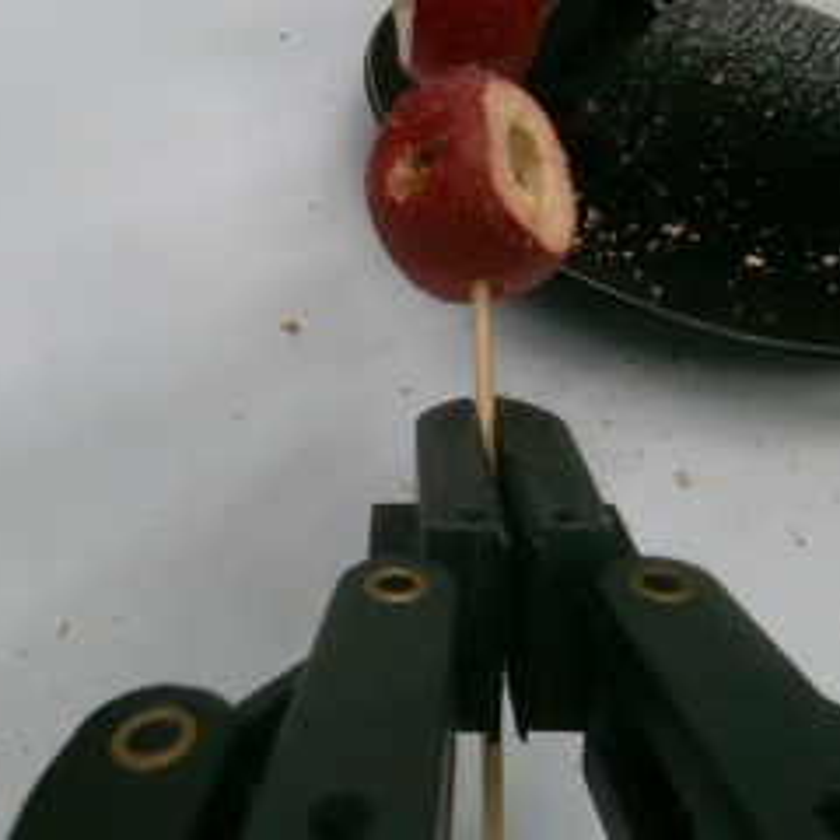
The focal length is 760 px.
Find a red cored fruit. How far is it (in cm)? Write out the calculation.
Location: (470, 194)
Opposite edges: (420, 90), (522, 293)
Size in pixels = sqrt((522 - 420)^2 + (293 - 90)^2) = 227 px
Actual size: about 2.7 cm
Distance = focal length * actual size / size in pixels = 760 * 2.7 / 227 = 9.0 cm
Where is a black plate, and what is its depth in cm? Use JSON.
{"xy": [820, 215], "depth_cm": 22.5}
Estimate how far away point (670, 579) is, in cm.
7.1
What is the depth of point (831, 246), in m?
0.213
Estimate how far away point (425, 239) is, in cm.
9.3
